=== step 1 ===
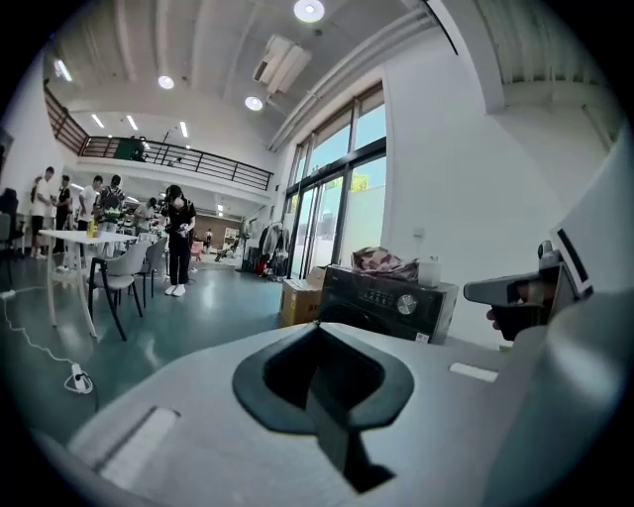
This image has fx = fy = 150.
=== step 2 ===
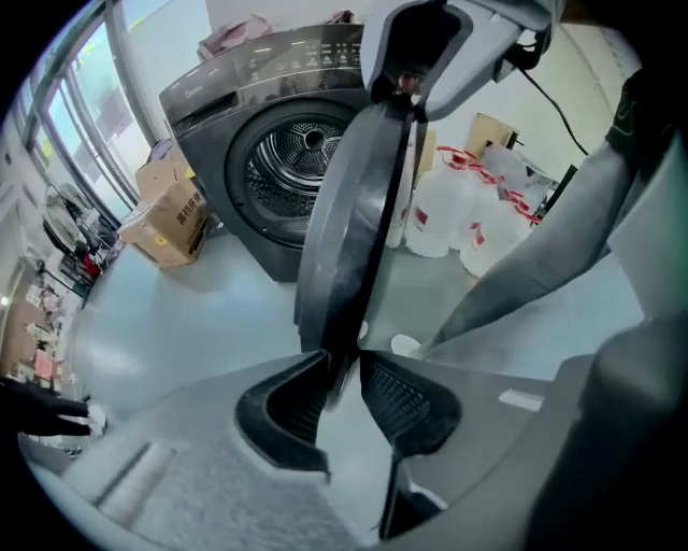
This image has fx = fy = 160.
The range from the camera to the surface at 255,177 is thirty-eight centimetres.
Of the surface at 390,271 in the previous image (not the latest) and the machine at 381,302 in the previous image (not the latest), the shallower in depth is the machine at 381,302 in the previous image (not the latest).
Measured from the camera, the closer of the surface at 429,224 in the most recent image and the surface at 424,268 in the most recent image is the surface at 429,224 in the most recent image.
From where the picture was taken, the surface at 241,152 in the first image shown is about four hundred fifty-two centimetres away.
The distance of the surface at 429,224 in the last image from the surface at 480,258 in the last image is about thirty-nine centimetres.
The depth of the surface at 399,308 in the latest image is seventy-three centimetres.
